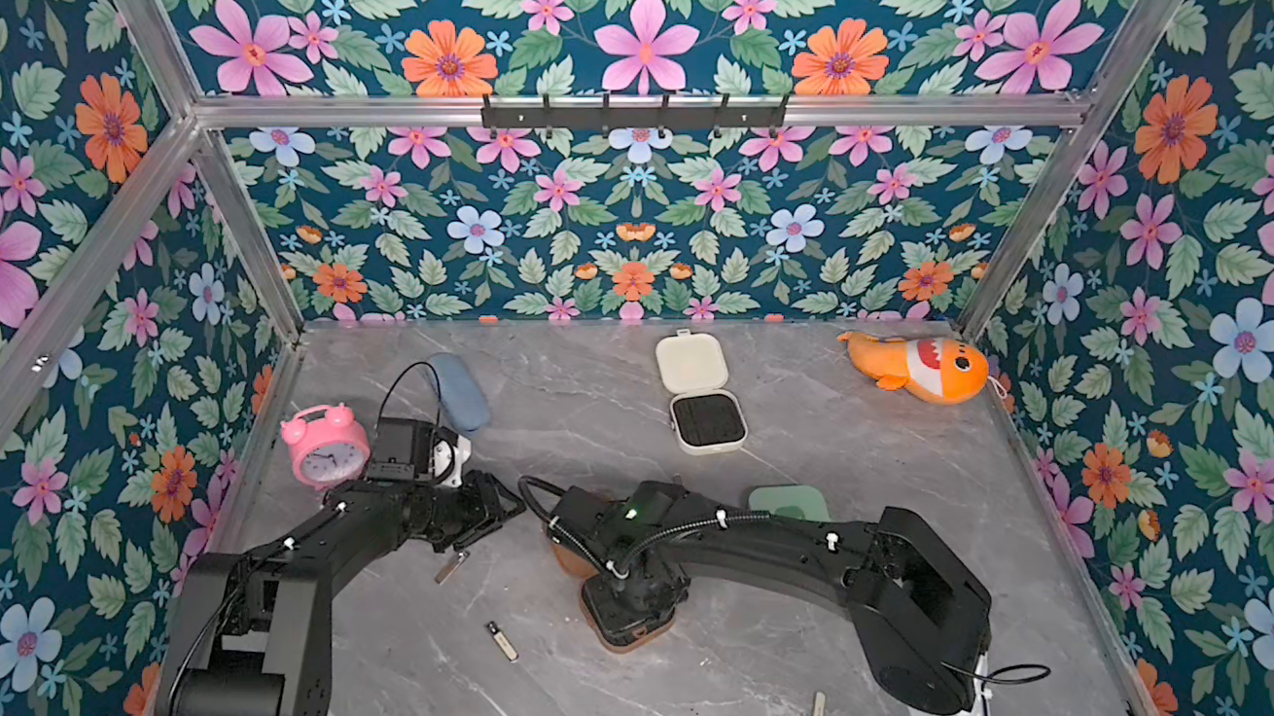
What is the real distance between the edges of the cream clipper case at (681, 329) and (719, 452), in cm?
22.5
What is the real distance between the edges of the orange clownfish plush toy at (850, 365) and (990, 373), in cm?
19.6
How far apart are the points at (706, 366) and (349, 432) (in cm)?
55.6
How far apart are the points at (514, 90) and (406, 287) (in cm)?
40.5
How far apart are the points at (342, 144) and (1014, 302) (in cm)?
106.9
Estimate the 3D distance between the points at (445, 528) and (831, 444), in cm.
60.1
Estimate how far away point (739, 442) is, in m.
1.062
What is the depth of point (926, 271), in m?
1.191
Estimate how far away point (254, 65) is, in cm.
91.3
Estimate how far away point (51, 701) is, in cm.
74.6
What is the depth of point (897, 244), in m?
1.145
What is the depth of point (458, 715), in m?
0.840
